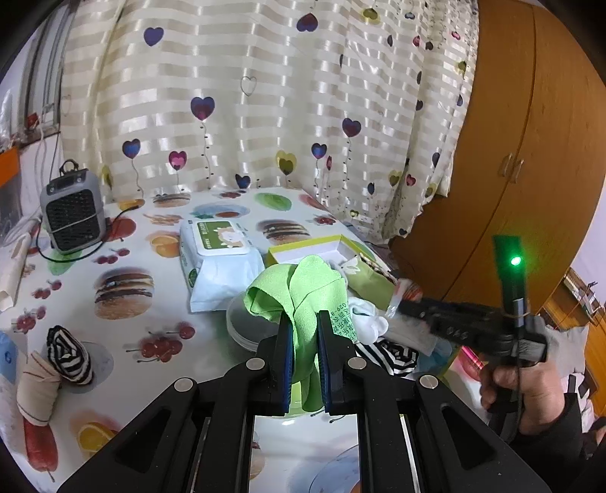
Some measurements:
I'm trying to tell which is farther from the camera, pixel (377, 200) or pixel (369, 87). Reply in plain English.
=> Pixel (377, 200) is further.
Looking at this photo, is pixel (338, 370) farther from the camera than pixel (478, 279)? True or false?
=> false
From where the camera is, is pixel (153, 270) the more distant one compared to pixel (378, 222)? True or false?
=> false
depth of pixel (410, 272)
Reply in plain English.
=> I'd estimate 42.3 inches.
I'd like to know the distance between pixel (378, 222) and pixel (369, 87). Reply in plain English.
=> Best guess: 22.2 inches.
